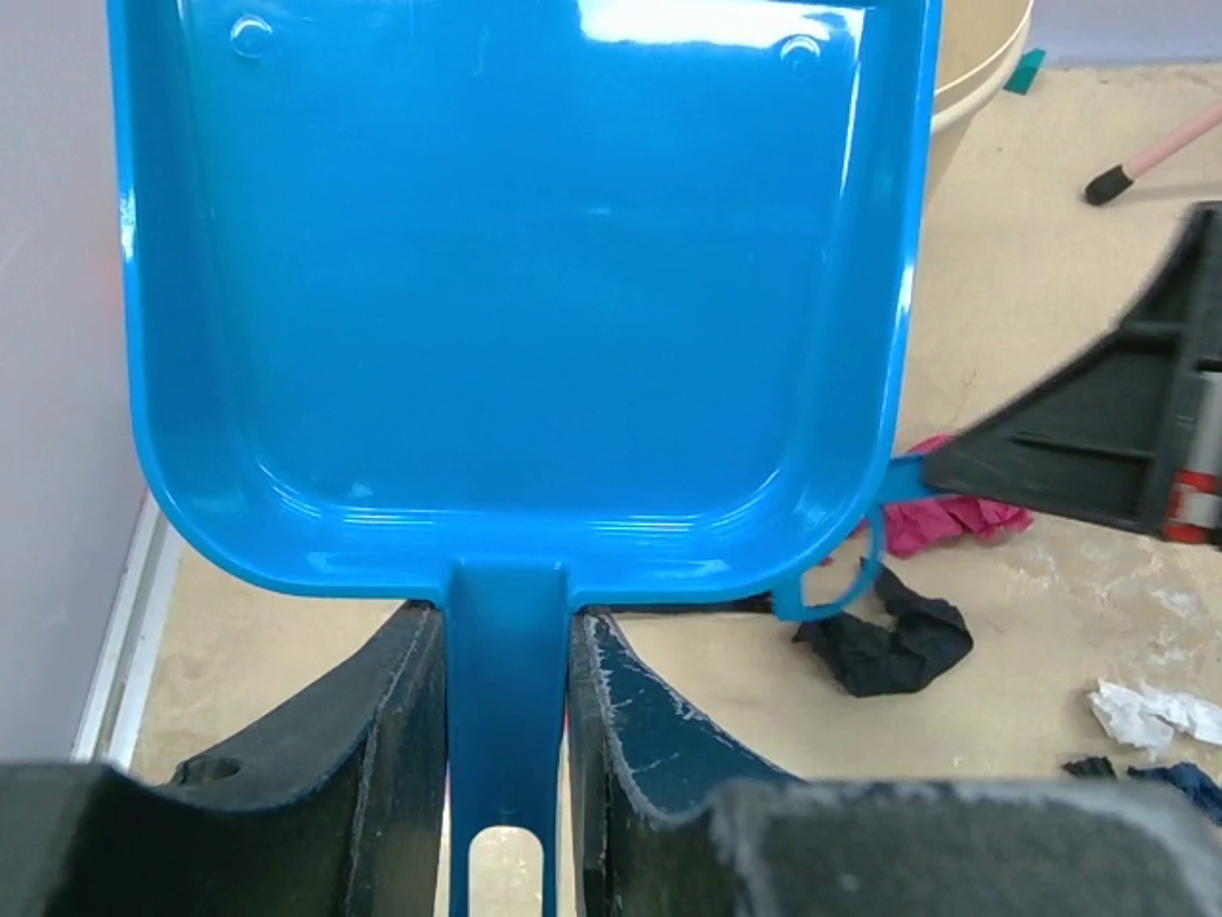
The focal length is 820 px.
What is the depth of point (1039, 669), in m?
0.432
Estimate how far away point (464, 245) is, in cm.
13.6
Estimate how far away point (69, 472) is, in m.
0.491
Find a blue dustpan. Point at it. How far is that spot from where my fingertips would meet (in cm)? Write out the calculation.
Where the fingertips would meet: at (510, 600), depth ≈ 14.8 cm
Blue dustpan: at (516, 287), depth ≈ 13.8 cm
Forward = object depth - fingertip depth = 13.8 - 14.8 = -1.0 cm
Right of the fingertips ≈ 0.1 cm
Down from the fingertips ≈ -5.4 cm
Total distance = √(forward² + right² + down²) = √((-1.0)² + 0.1² + (-5.4)²) = 5.5 cm
